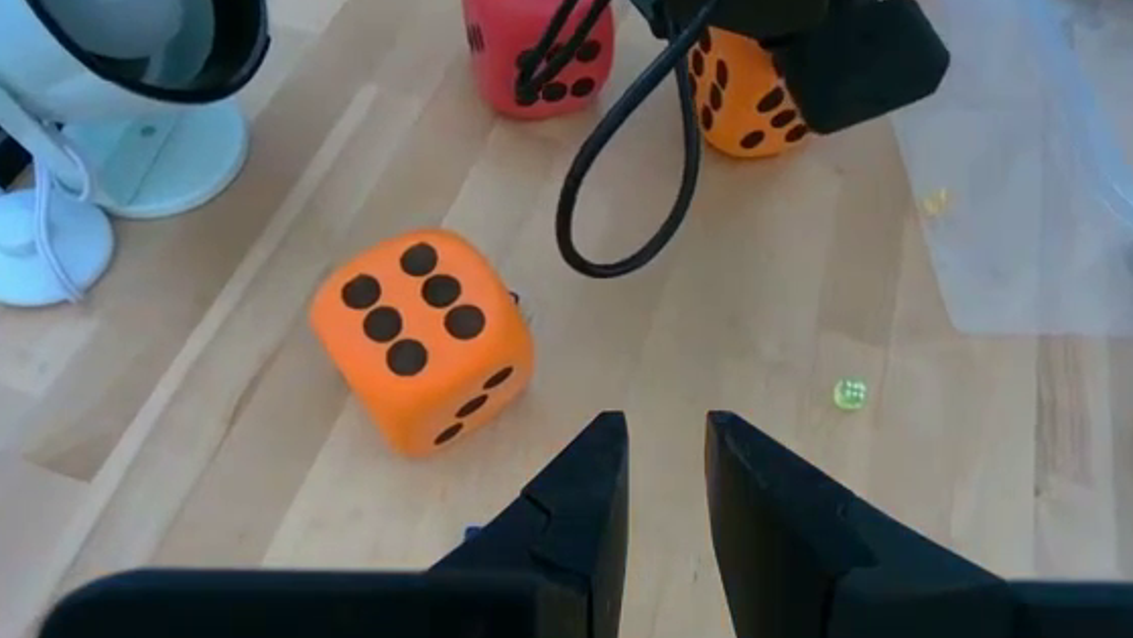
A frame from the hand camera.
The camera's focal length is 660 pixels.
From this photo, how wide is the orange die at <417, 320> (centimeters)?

Approx. 8.2 cm

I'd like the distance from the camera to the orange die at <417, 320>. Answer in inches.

Approx. 12.0 in

